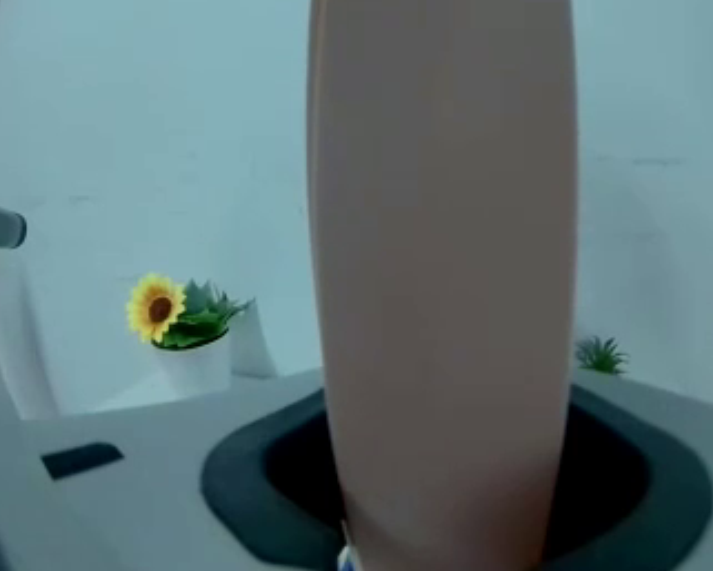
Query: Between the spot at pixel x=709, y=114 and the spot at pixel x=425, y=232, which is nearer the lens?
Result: The spot at pixel x=425, y=232
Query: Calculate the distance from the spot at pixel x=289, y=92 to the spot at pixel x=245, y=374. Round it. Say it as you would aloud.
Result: Forty-three centimetres
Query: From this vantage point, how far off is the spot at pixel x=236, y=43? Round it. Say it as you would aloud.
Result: Forty-four centimetres
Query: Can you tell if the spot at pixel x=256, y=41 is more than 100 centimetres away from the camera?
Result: No
